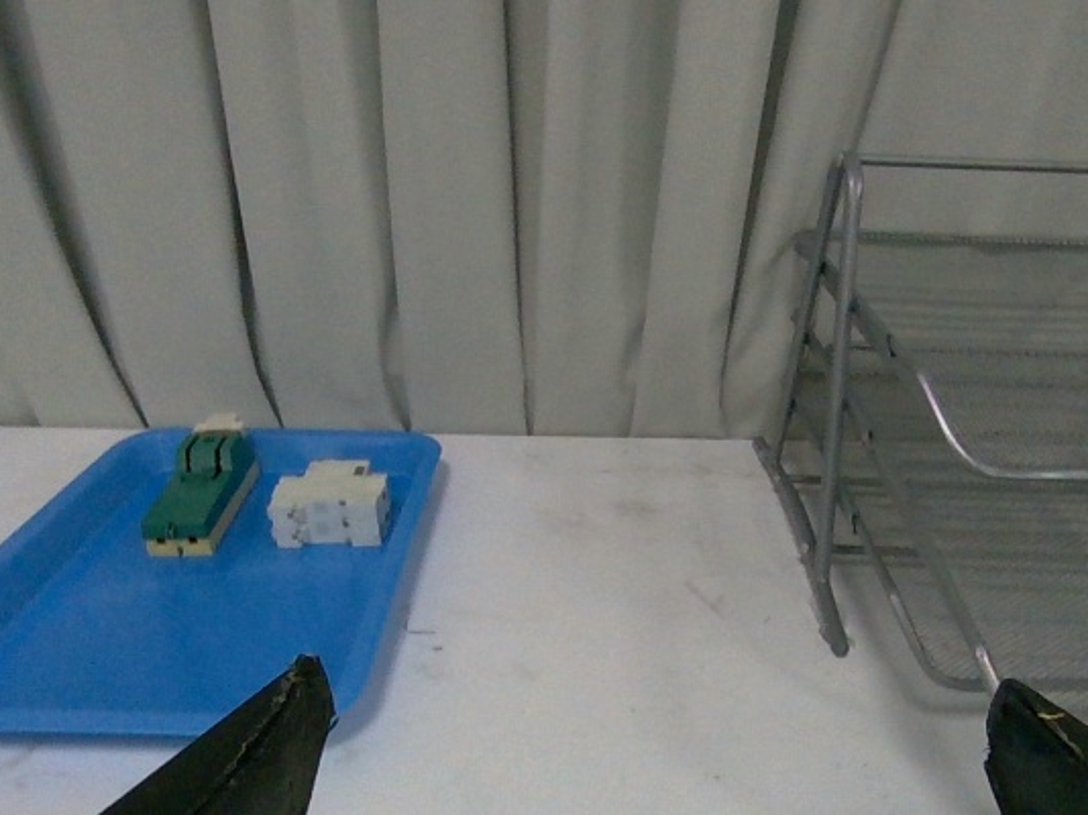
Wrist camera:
If the image were cropped to keep only x >= width / 2, would the green-and-beige block at pixel (x=198, y=490) be cut out?
Yes.
Pushing the rack at pixel (x=828, y=408) leftward: does that bring it nearer the image centre?
Yes.
When adding a border on one side to centre the green-and-beige block at pixel (x=198, y=490), which side is left without a border, left or right?
Right.
